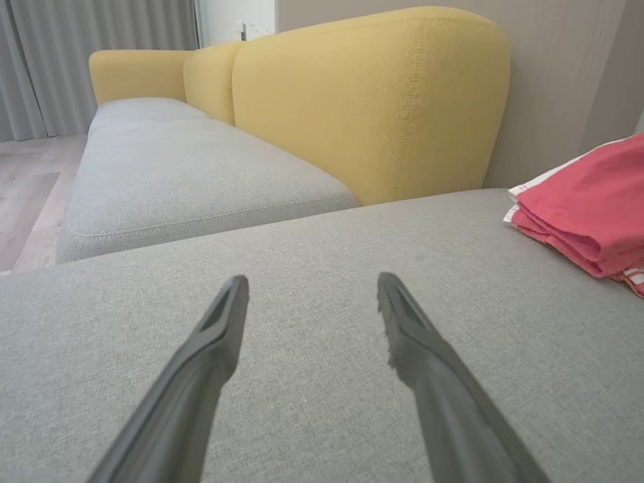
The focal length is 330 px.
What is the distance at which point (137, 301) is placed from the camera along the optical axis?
0.886ft

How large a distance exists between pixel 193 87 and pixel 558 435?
243.5 cm

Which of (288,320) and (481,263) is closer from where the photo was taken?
(288,320)

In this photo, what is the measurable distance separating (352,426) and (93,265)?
314 millimetres

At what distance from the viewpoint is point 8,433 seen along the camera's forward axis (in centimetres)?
16.3

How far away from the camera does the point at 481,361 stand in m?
0.23

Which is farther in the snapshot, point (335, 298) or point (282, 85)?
point (282, 85)

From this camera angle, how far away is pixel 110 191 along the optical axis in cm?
58.2

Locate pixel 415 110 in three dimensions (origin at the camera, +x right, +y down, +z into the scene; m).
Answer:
(0.175, -0.246, 0.630)

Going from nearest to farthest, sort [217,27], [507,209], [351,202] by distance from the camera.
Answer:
[507,209], [351,202], [217,27]

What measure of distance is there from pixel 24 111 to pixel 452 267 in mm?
3696

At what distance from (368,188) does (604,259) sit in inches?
18.80

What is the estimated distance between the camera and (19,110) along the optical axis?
2.62 m

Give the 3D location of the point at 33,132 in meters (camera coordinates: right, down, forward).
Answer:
(-2.511, -0.957, 2.726)

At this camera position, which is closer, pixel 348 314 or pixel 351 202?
pixel 348 314

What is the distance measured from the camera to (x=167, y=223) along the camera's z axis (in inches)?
20.67

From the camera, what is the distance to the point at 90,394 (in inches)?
7.37

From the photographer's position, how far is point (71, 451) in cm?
15.8

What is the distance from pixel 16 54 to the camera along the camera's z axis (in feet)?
8.13

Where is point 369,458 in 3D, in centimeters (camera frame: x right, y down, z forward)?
(2.5, 11.4, 16.7)

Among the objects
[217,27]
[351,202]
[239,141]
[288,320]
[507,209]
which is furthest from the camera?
[217,27]

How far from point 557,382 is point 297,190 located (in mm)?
530

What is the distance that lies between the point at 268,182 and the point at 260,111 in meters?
0.67
